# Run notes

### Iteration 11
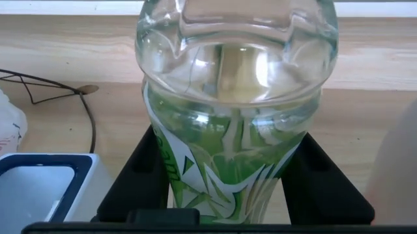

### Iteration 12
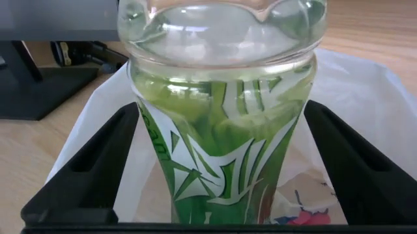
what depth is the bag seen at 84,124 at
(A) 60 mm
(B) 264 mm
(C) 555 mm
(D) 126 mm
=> D
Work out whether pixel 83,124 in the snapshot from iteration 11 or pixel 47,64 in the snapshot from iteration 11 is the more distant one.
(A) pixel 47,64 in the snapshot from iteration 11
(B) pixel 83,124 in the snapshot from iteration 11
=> A
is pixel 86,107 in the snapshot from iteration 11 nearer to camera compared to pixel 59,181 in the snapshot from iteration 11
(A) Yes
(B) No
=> B
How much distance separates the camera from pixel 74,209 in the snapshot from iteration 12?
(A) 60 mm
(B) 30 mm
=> A
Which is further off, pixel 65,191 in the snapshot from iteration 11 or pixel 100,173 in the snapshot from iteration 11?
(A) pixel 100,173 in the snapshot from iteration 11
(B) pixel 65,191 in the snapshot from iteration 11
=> A
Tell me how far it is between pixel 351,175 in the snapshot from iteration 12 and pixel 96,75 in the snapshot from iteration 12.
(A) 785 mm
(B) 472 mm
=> B
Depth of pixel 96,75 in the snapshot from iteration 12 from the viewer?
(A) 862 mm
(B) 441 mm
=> B
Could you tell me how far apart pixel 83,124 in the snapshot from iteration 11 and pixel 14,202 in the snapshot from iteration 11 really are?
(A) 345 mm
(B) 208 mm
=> B
